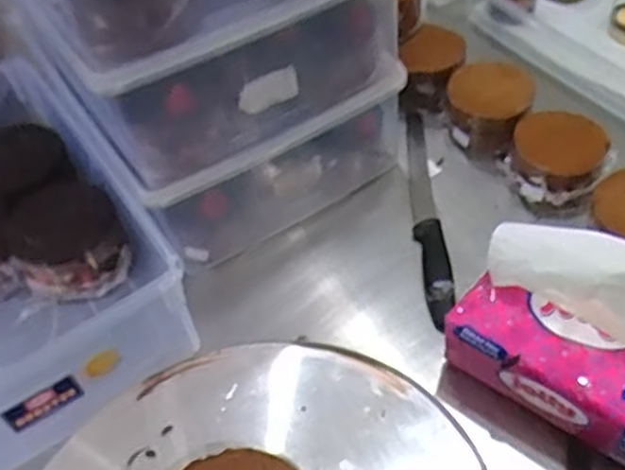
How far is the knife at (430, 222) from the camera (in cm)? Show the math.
Edges: (405, 121), (444, 324)
Physical size parallel to the image plane ≈ 21.9 cm
Size in the image = sqrt((444 - 405)^2 + (324 - 121)^2) = 207 px
Focal length ≈ 700 px
Depth = focal length * physical size / size in the image = 700 * 21.9 / 207 = 74.1 cm
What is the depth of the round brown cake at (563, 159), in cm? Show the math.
Edges: (503, 161), (608, 160)
Physical size parallel to the image plane ≈ 11.3 cm
Size in the image = sqrt((608 - 503)^2 + (161 - 160)^2) = 105 px
Depth = focal length * physical size / size in the image = 700 * 11.3 / 105 = 75.3 cm
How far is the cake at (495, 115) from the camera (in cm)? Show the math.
Edges: (489, 61), (489, 158)
Physical size parallel to the image plane ≈ 11.2 cm
Size in the image = 158 - 61 = 97 px
Depth = focal length * physical size / size in the image = 700 * 11.2 / 97 = 80.8 cm
